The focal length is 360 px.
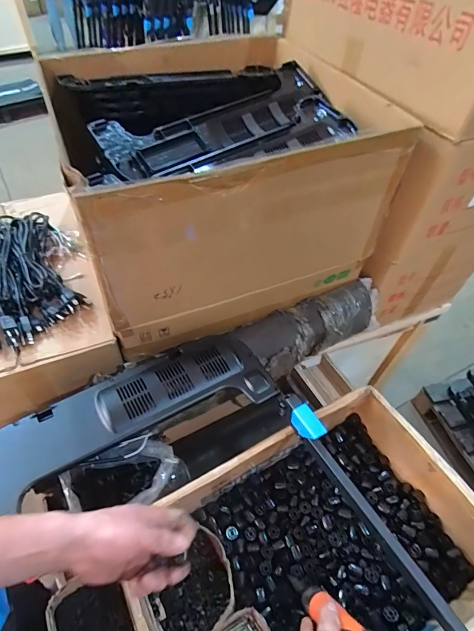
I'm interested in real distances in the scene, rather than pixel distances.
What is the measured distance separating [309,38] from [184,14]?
194.9 centimetres

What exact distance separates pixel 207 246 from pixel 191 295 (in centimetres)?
10.0

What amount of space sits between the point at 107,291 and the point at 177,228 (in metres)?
0.146

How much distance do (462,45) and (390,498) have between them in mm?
726

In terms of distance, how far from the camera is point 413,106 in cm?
66.8

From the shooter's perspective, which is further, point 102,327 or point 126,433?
point 102,327

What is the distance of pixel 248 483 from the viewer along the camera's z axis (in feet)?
2.210

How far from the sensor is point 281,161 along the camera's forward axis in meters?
0.535

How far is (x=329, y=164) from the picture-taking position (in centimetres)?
58.2

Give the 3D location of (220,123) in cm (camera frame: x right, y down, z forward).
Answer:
(-3.4, -36.7, 72.1)

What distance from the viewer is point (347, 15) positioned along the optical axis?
71.0cm

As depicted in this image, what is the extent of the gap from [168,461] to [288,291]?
1.330 feet

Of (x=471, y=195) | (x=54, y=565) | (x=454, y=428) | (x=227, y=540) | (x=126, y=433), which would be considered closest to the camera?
(x=54, y=565)

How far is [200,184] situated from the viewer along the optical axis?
19.92 inches

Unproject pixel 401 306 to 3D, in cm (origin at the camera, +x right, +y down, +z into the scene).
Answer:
(42.7, -2.1, 98.5)

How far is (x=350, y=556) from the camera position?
24.12 inches

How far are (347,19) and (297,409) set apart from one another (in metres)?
0.710

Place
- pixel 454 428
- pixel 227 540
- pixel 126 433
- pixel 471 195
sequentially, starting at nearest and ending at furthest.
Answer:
pixel 126 433 → pixel 227 540 → pixel 471 195 → pixel 454 428

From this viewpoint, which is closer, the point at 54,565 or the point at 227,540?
the point at 54,565

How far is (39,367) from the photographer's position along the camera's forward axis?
617 millimetres

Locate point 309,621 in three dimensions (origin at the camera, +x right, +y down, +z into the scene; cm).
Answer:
(10.5, 44.3, 50.9)

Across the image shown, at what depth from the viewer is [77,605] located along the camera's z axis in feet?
1.851

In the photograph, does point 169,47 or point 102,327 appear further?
point 169,47
